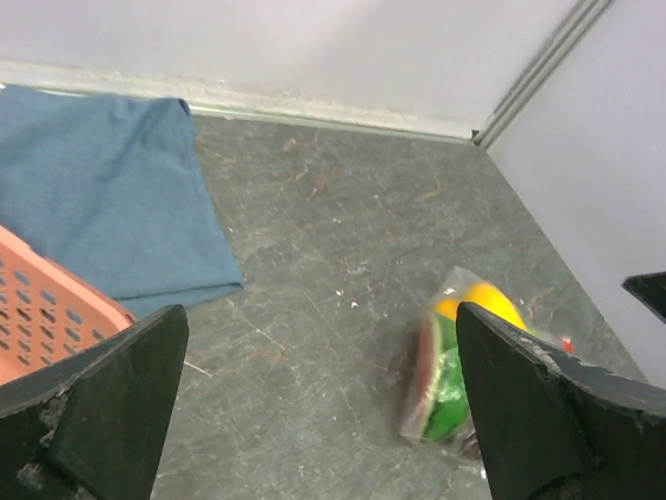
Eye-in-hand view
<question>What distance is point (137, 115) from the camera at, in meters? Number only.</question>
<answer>0.57</answer>
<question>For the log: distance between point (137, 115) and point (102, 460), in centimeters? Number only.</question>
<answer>56</answer>
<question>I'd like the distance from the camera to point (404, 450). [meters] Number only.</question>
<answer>0.50</answer>
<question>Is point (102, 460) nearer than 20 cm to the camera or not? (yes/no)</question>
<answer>yes</answer>
